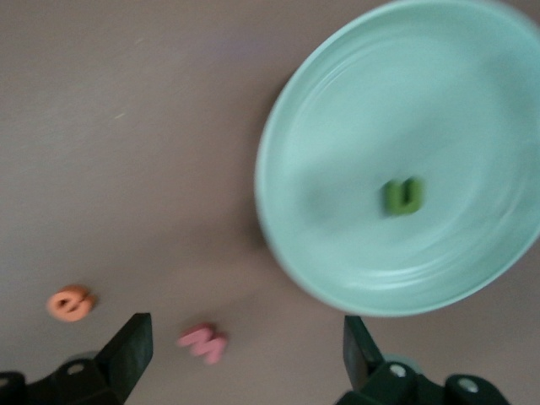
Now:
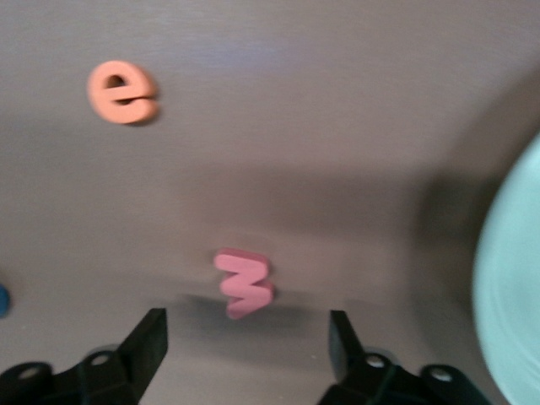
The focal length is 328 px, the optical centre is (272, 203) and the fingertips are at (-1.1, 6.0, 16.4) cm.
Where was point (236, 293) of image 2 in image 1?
[202, 351]
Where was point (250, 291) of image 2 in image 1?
[209, 345]
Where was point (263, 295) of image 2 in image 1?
[218, 343]
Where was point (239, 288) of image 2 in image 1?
[202, 348]
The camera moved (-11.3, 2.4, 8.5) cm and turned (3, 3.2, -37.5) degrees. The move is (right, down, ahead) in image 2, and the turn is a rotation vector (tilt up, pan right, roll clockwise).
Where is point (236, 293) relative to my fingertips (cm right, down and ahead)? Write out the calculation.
In image 1: (202, 351)
Lens distortion: small
Without the rotation = (202, 351) rotated by (-3, -3.2, 37.5) degrees = (97, 291)
Shift in x = 97 - 236 = -139 px
Pixels from centre = 97 - 272 = -175 px
Depth = (focal length * move right - pixels from centre * move ahead) / shift = (328 * (-11.3) - (-175) * 8.5) / (-139) = (-3706.4 - (-1487.5)) / (-139) = -2218.9 / (-139) = 16.0 cm
Right of the camera = (x - centre x) * depth / focal length = (236 - 272) * 16.0 / 328 = -1.8 cm
Down from the camera = (y - centre y) * depth / focal length = (293 - 203) * 16.0 / 328 = 4.4 cm
From the fingertips = (right, down, depth) - fingertips = (-1.8, 4.4, 16.0) - (-1.1, 6.0, 16.4) = (-0.7, -1.6, -0.4) cm
Between the fingers? maybe
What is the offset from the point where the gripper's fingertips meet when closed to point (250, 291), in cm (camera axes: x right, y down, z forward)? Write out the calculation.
In image 1: (209, 345)
Lens distortion: small
Without the rotation = (209, 345) rotated by (-3, -3.2, 37.5) degrees = (107, 291)
Shift in x = 107 - 250 = -143 px
Pixels from centre = 107 - 272 = -165 px
Depth = (focal length * move right - pixels from centre * move ahead) / shift = (328 * (-11.3) - (-165) * 8.5) / (-143) = (-3706.4 - (-1402.5)) / (-143) = -2303.9 / (-143) = 16.1 cm
Right of the camera = (x - centre x) * depth / focal length = (250 - 272) * 16.1 / 328 = -1.1 cm
Down from the camera = (y - centre y) * depth / focal length = (291 - 203) * 16.1 / 328 = 4.3 cm
From the fingertips = (right, down, depth) - fingertips = (-1.1, 4.3, 16.1) - (-1.1, 6.0, 16.4) = (0.0, -1.7, -0.3) cm
Between the fingers? maybe
